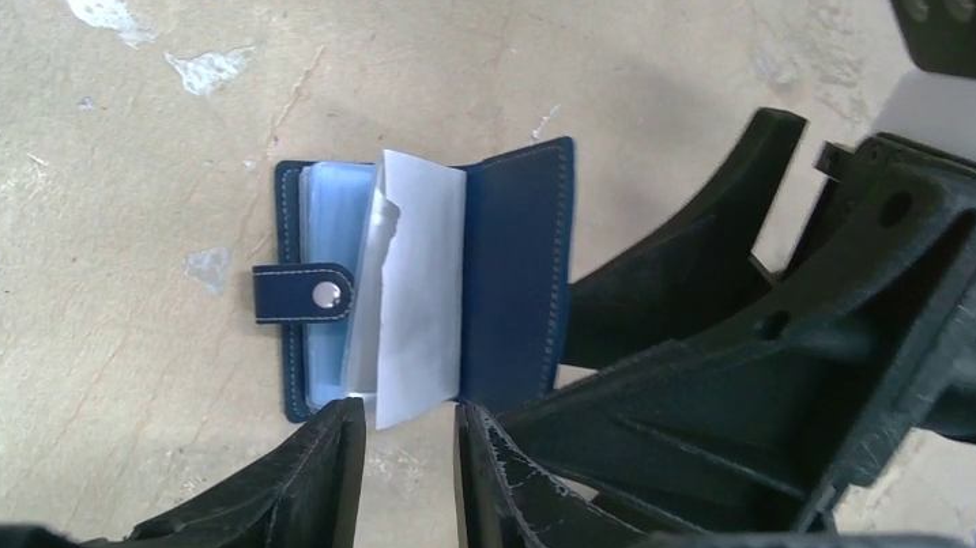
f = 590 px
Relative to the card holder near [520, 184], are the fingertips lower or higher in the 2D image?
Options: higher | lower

lower

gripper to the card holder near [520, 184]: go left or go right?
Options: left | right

right

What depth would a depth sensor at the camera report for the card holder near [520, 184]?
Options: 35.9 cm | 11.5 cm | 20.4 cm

20.4 cm

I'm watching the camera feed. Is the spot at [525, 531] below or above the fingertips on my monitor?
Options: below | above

below

